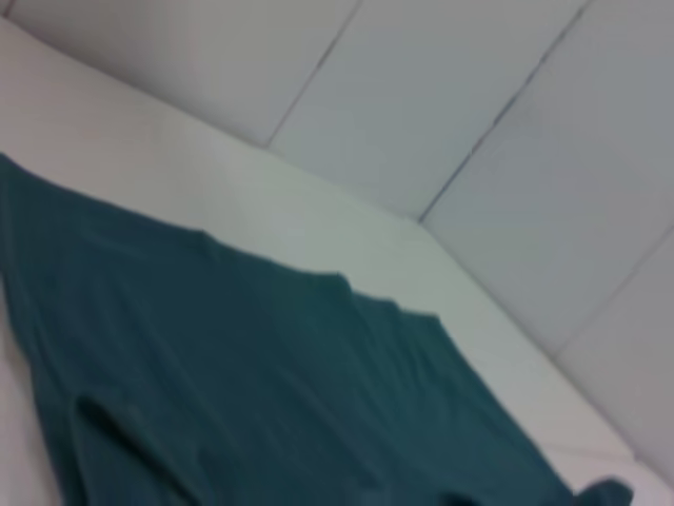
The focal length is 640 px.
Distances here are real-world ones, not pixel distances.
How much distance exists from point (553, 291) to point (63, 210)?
763mm

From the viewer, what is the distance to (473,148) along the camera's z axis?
1.19 meters

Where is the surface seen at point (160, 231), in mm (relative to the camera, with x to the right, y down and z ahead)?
(-143, -22, 543)

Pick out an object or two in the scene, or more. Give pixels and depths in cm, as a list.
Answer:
- shirt (263,389): 44.4 cm

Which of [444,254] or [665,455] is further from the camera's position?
[444,254]

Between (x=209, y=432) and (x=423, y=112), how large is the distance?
825 mm

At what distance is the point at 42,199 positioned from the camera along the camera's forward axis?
18.67 inches

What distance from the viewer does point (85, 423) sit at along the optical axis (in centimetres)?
32.5

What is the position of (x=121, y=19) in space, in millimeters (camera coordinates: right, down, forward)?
(-260, -297, 809)

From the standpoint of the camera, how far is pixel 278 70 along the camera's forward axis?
933 mm

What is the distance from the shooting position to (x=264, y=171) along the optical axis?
896mm

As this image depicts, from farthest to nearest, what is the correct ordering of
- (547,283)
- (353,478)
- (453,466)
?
(547,283)
(453,466)
(353,478)

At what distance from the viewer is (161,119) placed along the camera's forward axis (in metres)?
0.81

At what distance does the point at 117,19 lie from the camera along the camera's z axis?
2.646 ft

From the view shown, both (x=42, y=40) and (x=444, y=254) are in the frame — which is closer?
(x=42, y=40)

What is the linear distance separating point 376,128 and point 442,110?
0.13 m

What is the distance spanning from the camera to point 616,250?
0.95m

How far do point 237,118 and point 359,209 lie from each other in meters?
0.24
